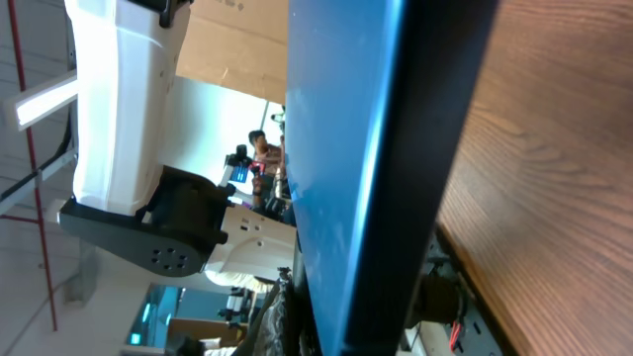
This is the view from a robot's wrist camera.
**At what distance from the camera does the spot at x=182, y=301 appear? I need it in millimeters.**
3975 mm

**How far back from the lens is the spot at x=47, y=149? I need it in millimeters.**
3248 mm

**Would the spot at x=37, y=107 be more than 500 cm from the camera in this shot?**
no

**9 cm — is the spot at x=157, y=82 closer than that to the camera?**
no

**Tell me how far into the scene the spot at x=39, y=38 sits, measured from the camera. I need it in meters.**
2.804 m

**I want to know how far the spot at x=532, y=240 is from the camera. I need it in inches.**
14.8 in

